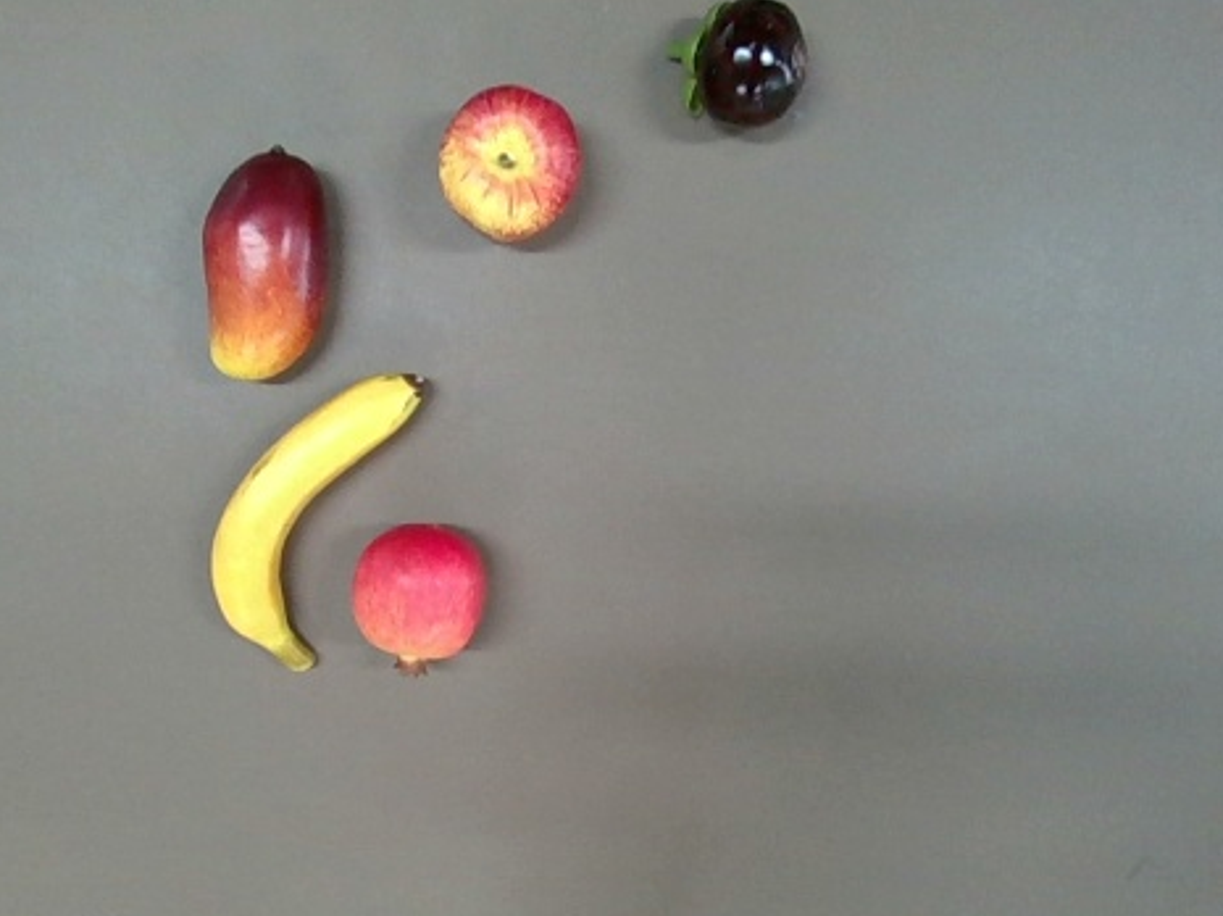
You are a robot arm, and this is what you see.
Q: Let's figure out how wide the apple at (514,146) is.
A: 7.1 centimeters
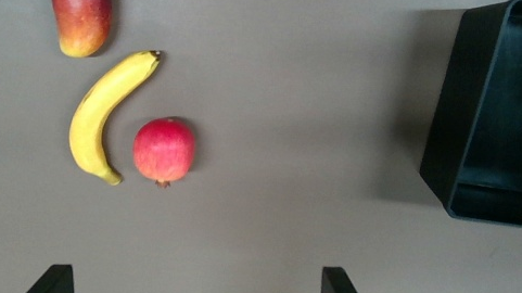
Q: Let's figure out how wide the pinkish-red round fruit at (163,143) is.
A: 7.5 centimeters
